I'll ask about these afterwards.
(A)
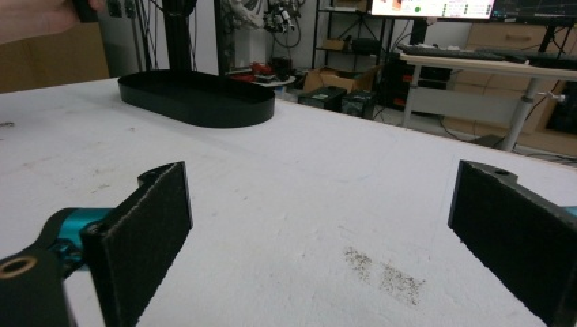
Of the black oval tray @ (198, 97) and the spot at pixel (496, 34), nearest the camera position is the black oval tray @ (198, 97).
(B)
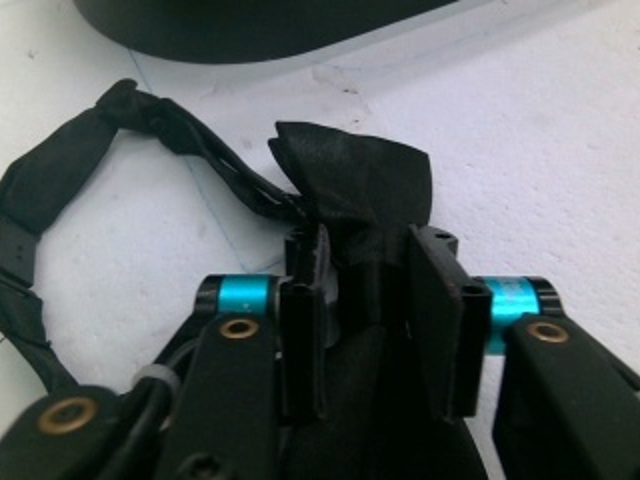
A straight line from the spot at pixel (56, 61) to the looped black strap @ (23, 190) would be 6.8 cm long.
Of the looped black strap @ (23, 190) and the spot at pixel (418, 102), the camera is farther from the spot at pixel (418, 102).
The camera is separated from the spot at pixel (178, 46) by 15.5 cm.
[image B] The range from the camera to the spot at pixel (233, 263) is 11.9 cm.
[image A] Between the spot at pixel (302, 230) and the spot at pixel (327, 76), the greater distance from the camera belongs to the spot at pixel (327, 76).
